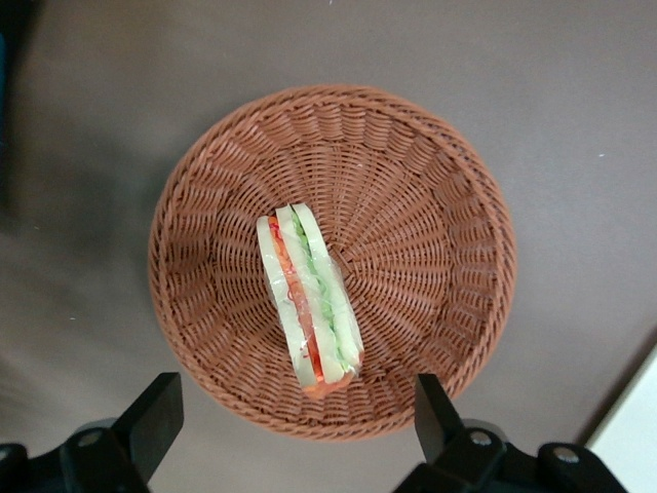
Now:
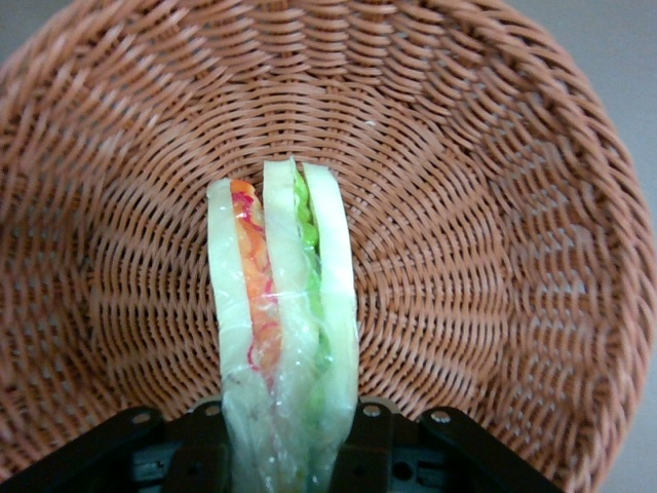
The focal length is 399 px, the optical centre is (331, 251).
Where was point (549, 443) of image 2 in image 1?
[469, 333]
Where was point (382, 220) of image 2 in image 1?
[370, 220]
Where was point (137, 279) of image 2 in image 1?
[240, 263]
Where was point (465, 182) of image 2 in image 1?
[417, 193]
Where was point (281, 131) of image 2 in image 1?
[310, 175]
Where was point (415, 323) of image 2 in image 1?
[394, 275]
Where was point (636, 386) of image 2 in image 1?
[506, 298]
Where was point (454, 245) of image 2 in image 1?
[413, 230]
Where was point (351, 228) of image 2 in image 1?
[354, 225]
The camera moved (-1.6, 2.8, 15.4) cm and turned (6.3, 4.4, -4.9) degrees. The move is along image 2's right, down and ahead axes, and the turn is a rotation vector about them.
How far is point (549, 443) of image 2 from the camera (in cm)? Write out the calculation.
Match in image 1: (469, 333)
Lens distortion: small
Corrected for the turn = (469, 333) rotated by (-6.3, -4.4, 4.9) degrees = (430, 388)
Disparity in x = 430 − 549 = -119 px
Pixels from centre = 430 − 331 = 99 px
Depth = (focal length × move right − pixels from centre × move ahead) / disparity = (399 × (-1.6) − 99 × 15.4) / (-119) = (-638.4 − 1524.6) / (-119) = -2163 / (-119) = 18.2 cm
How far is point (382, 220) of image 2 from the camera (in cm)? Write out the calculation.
Match in image 1: (370, 220)
Lens distortion: small
Corrected for the turn = (370, 220) rotated by (-6.3, -4.4, 4.9) degrees = (340, 266)
Disparity in y = 266 − 220 = 46 px
Pixels from centre = 266 − 251 = 15 px
Depth = (focal length × move down − pixels from centre × move ahead) / disparity = (399 × 2.8 − 15 × 15.4) / 46 = (1117.2 − 231) / 46 = 886.2 / 46 = 19.3 cm
